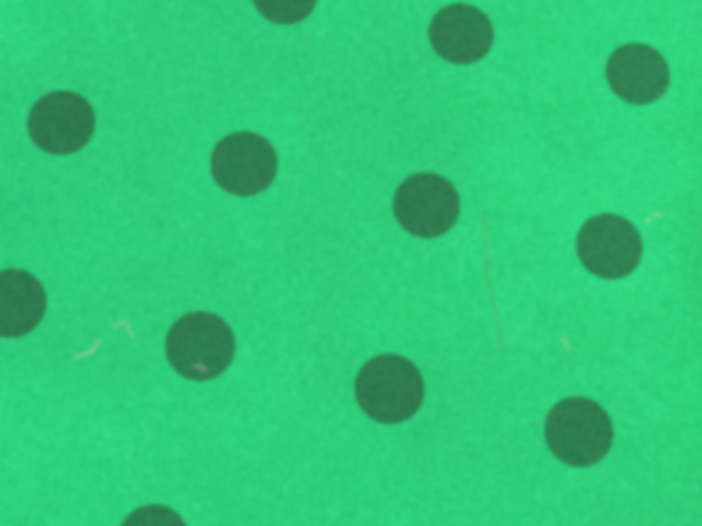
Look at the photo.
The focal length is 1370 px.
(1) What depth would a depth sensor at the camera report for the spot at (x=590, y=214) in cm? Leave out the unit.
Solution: 18.7
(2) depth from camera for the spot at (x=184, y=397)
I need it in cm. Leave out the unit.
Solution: 17.7
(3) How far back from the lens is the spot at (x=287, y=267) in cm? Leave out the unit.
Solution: 18.2
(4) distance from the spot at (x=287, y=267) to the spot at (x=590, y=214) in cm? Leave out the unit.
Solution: 4.2
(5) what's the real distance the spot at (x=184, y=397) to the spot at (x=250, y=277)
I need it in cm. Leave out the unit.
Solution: 1.8
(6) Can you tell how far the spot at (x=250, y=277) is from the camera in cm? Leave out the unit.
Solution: 18.1
